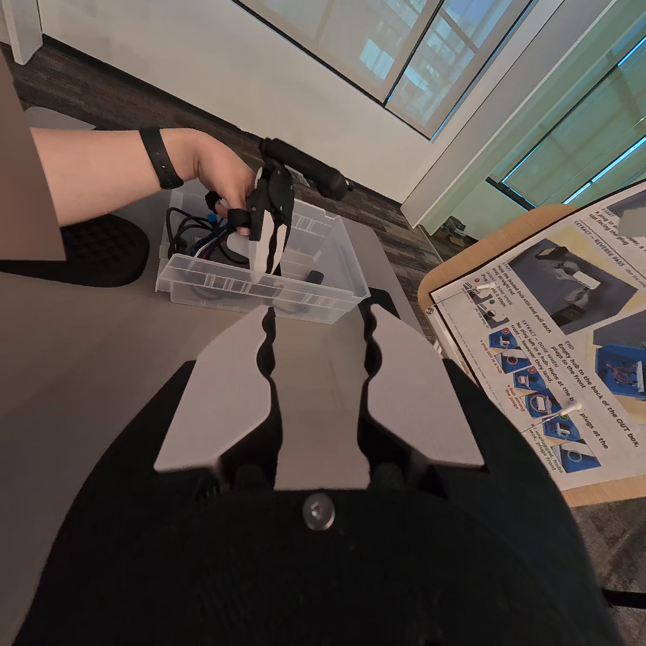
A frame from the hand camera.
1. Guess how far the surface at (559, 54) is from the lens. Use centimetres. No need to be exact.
I'd estimate 220 centimetres.
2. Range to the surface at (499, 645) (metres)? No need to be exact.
About 0.04 metres from the camera.
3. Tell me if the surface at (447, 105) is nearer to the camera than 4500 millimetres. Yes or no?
Yes
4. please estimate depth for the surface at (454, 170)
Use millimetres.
Around 2926 millimetres.
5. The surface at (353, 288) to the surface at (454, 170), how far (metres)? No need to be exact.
Looks like 3.23 metres.
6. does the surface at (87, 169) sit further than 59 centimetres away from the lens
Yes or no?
No
